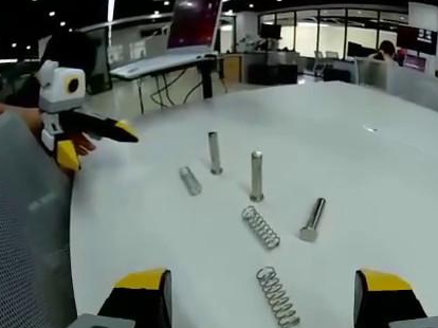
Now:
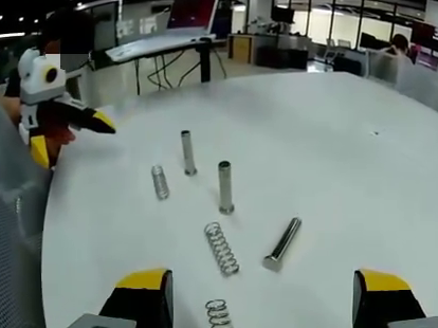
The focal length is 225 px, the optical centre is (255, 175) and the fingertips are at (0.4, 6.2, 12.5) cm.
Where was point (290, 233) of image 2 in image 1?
[318, 208]
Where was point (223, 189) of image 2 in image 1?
[255, 179]
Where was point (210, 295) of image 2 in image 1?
[258, 266]
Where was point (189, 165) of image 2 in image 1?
[215, 165]
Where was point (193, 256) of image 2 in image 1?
[230, 240]
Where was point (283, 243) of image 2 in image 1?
[314, 216]
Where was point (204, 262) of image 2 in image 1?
[245, 242]
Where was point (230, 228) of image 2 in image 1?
[264, 211]
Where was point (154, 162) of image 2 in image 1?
[181, 165]
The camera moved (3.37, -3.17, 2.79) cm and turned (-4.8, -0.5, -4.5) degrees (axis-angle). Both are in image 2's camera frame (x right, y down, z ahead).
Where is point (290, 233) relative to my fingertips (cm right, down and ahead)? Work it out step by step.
Match in image 1: (318, 208)
Lens distortion: small
With the camera's turn undone = (318, 208) rotated by (4.8, 0.5, 4.5) degrees = (317, 194)
Disparity in y = 194 - 233 = -39 px
Pixels from centre = 194 - 175 = 19 px
Depth = (focal length × move down - pixels from centre × move ahead) / disparity = (225 × (-3.17) - 19 × 2.79) / (-39) = (-713.25 - 53.01) / (-39) = -766.26 / (-39) = 19.6 cm
Right of the camera ≈ 3.1 cm
Down from the camera ≈ 5.2 cm
From the fingertips = (right, down, depth) - fingertips = (3.1, 5.2, 19.6) - (0.4, 6.2, 12.5) = (2.7, -1.0, 7.1) cm
Is that point where the fingertips would close? no
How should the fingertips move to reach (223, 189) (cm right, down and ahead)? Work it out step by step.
Match in image 1: (255, 179)
Lens distortion: small
With the camera's turn undone = (255, 179) rotated by (4.8, 0.5, 4.5) degrees = (257, 160)
Disparity in x = 257 - 223 = 34 px
Pixels from centre = 257 - 255 = 2 px
Depth = (focal length × move right - pixels from centre × move ahead) / disparity = (225 × 3.37 - 2 × 2.79) / 34 = (758.25 - 5.58) / 34 = 752.67 / 34 = 22.1 cm
Right of the camera = (x - centre x) × depth / focal length = (223 - 255) × 22.1 / 225 = -3.1 cm
Down from the camera = (y - centre y) × depth / focal length = (189 - 175) × 22.1 / 225 = 1.4 cm
From the fingertips = (right, down, depth) - fingertips = (-3.1, 1.4, 22.1) - (0.4, 6.2, 12.5) = (-3.5, -4.8, 9.6) cm
Is that point where the fingertips would close? no
